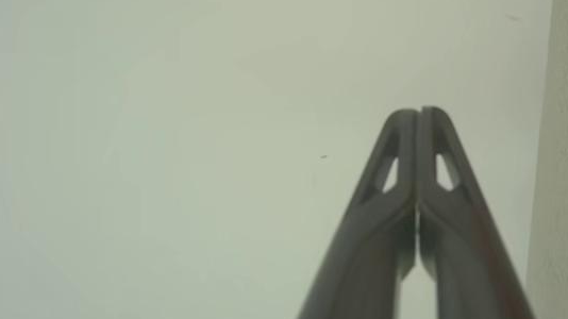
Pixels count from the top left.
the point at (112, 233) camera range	32 inches.
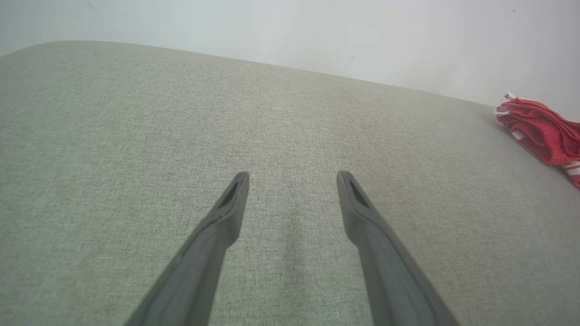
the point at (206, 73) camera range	11 inches.
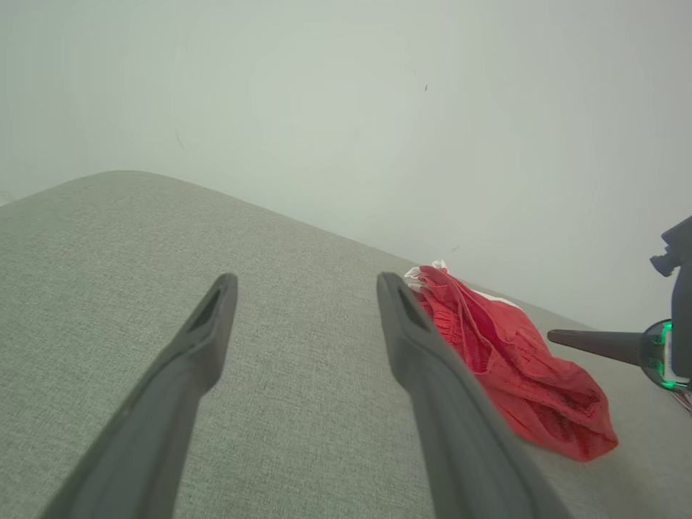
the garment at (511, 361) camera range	11 inches.
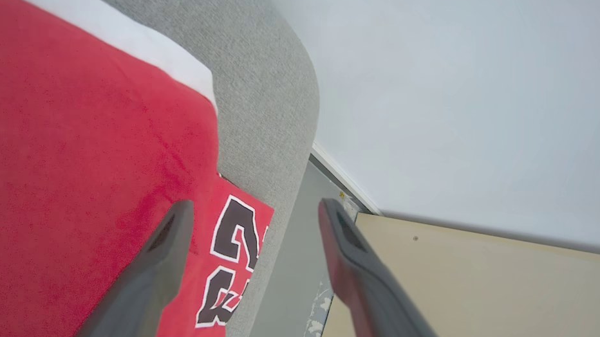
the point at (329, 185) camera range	33 inches.
